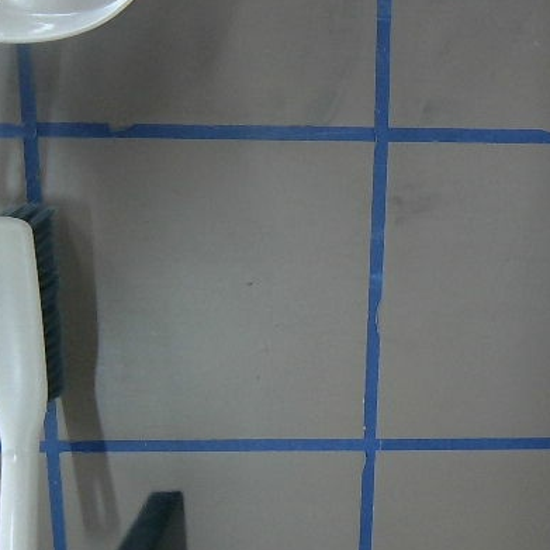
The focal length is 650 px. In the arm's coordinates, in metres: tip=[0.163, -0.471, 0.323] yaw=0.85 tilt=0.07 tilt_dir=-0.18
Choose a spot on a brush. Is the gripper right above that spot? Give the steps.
Brush: pixel (14, 244)
Spot straight below the gripper: (334, 278)
Error right in the picture ≈ -0.205 m
Error up in the picture ≈ 0.036 m
Picture right, in the arm's axes = (cos(yaw), sin(yaw)) = (cos(0.85), sin(0.85)) = (0.660, 0.751)
Picture up, in the arm's axes = (-sin(yaw), cos(yaw)) = (-0.751, 0.660)
Move = error right × picture right + error up × picture up = -0.205 × (0.660, 0.751) + 0.036 × (-0.751, 0.660) = (-0.162, -0.130) m
Target = tip + move = (0.163, -0.471) + (-0.162, -0.130) = (0.001, -0.601) m
Length of the move = √((-0.162)² + (-0.130)²) = 0.208 m
Lined up (within 0.02 m)? 0.208 ≥ 0.02, so no
